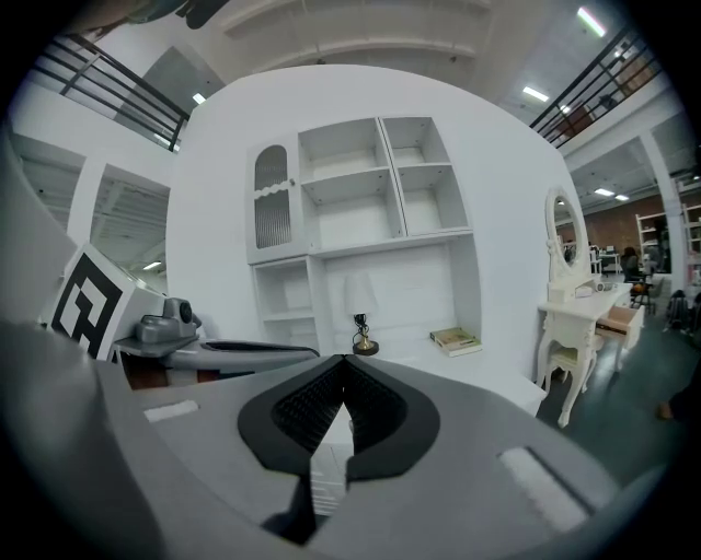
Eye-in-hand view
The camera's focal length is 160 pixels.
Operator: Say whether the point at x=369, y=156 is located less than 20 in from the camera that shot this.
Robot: No
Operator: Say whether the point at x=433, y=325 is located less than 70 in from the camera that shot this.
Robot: Yes
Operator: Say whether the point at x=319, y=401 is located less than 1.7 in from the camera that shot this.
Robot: No
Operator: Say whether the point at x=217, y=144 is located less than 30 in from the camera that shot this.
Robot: No
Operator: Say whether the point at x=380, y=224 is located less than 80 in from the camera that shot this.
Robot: Yes
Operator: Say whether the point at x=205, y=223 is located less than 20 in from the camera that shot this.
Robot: No
